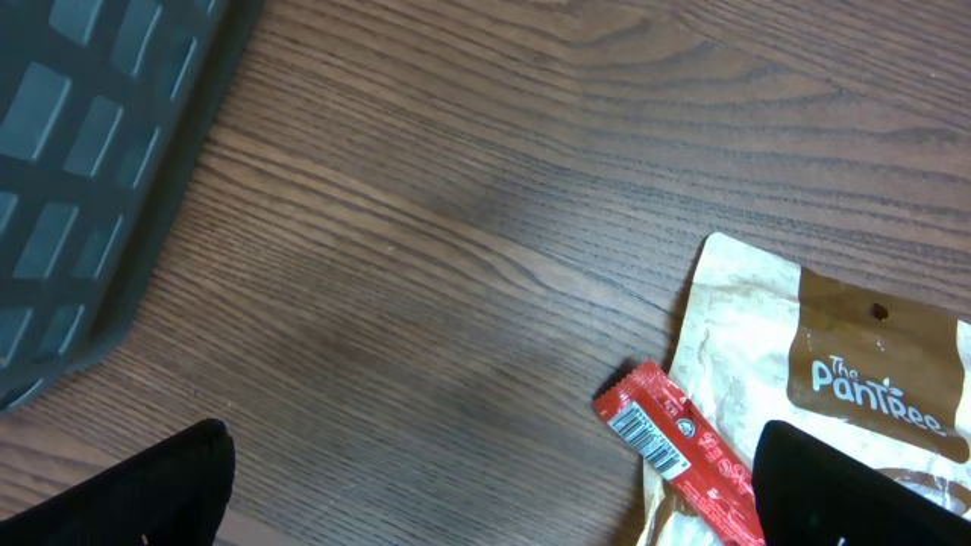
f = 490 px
Q1. If the gripper shifted slightly right, as seen from its camera, would its distance to the red bar wrapper at (x=645, y=408) become smaller or larger?
A1. smaller

Q2. Hit the red bar wrapper at (x=645, y=408) from its right side, as seen in the image: would it move toward the picture's middle?
A2. yes

